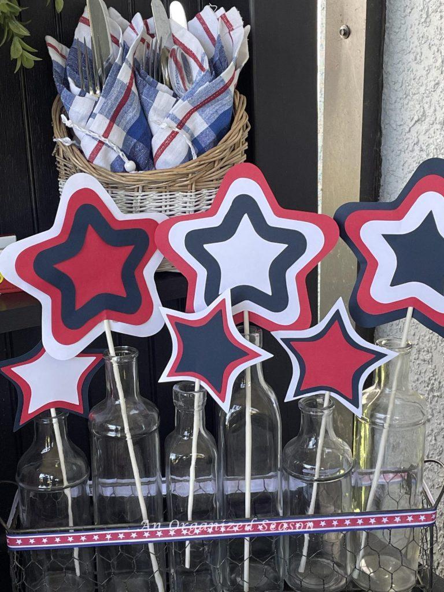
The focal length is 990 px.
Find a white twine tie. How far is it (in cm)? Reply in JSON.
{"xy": [96, 137], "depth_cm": 92.7}
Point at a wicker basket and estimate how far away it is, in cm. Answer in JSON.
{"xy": [163, 182], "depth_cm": 94.2}
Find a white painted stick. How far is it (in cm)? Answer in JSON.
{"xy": [385, 435], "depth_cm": 90.0}
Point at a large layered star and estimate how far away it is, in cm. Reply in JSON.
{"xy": [250, 251], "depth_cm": 88.0}
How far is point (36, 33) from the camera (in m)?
0.979
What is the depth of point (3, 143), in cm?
97.8
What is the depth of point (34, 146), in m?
0.999
